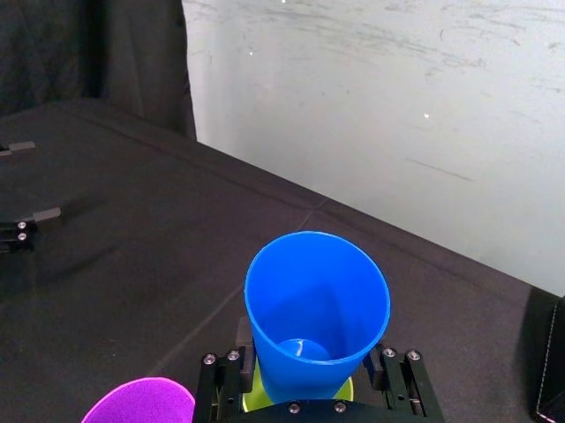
- In this picture, how far from the camera is the blue cup at (315, 304)?
- ~7.2 in
- I want the one farther from the camera, the point at (291, 276) or the point at (132, 148).
- the point at (132, 148)
- depth from camera for the point at (220, 362)
- ~5.9 in
- Which is nearer to us in this shot, the point at (331, 294) or the point at (78, 267)?
- the point at (331, 294)
- How far back from the lens is the point at (28, 292)?
- ~13.2 in
- Depth to the point at (259, 197), please.
- ~18.4 in
- What's the length of the vector from the blue cup at (315, 304) to the point at (28, 292)?
- ~12.2 in
